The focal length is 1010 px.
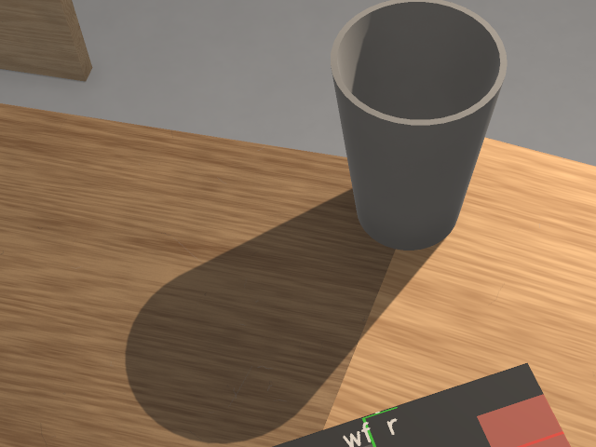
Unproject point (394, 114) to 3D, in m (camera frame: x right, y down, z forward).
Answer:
(0.050, -0.057, 0.523)

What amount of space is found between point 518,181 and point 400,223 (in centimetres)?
8.6

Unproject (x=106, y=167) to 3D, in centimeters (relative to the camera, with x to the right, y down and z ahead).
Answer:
(-10.8, -3.2, 57.0)

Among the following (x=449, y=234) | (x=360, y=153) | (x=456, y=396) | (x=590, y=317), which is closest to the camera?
(x=456, y=396)

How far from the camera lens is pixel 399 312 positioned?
50.7cm

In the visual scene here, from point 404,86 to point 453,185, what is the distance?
2.44 inches

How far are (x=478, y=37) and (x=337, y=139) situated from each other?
3.921ft

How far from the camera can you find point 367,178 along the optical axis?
48.2 centimetres

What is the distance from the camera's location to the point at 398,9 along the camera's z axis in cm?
47.3

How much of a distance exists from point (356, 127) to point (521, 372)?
13.0 centimetres

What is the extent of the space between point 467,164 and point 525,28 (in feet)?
4.552

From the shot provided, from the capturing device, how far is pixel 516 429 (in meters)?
0.425

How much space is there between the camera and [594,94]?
5.542ft

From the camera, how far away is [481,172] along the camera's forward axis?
555 millimetres

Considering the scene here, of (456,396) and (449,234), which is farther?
(449,234)

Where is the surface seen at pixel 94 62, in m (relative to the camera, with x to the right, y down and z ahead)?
(-0.360, -0.284, 1.786)

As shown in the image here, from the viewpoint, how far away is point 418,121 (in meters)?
0.429

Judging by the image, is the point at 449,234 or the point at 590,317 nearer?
the point at 590,317

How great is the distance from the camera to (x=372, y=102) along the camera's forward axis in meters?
0.509

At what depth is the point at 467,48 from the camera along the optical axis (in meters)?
0.477

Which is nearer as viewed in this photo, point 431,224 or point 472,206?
point 431,224

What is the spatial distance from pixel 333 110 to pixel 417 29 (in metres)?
1.218

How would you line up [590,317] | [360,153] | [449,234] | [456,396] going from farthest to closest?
[449,234] → [590,317] → [360,153] → [456,396]
